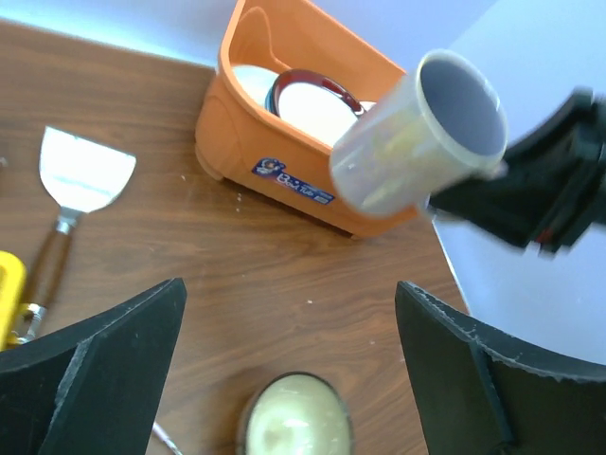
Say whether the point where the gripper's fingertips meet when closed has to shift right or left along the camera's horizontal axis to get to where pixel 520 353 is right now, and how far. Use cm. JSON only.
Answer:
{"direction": "right", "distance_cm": 5.4}

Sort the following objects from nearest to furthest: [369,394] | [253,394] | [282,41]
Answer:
[253,394]
[369,394]
[282,41]

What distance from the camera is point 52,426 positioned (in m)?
0.071

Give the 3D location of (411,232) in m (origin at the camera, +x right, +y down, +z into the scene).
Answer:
(0.203, 0.004, 0.732)

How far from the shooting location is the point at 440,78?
0.274 meters

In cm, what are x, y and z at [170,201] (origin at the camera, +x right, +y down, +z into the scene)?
(-17.8, -3.7, 47.4)

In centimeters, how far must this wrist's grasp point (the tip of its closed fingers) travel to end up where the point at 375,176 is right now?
16.2

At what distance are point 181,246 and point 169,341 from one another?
342mm

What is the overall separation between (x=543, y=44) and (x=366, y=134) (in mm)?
601

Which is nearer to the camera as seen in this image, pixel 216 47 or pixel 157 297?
pixel 157 297

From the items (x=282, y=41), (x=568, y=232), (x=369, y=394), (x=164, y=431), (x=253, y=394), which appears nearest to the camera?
(x=568, y=232)

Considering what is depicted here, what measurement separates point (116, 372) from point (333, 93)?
0.583 metres

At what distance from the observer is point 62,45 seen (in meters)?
0.481

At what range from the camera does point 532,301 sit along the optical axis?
27.28 inches

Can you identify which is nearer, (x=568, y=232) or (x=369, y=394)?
(x=568, y=232)

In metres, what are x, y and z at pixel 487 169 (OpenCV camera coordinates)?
(0.118, -0.041, 0.243)

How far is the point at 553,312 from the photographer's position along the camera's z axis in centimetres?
66.6

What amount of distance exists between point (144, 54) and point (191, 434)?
52.0 cm

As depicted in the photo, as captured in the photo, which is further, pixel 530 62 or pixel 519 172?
pixel 530 62

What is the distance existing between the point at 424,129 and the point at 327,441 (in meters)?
0.356

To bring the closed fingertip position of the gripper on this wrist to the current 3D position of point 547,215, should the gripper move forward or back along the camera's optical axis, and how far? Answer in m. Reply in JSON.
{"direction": "forward", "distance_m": 0.102}

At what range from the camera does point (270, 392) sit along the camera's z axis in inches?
15.28

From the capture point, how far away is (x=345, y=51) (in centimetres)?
60.1

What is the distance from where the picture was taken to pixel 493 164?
0.244 meters

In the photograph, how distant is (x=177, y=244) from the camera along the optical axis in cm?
45.4

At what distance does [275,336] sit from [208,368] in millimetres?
95

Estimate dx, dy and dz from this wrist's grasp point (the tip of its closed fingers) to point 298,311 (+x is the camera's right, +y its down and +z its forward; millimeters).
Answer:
(-6, 87, 362)
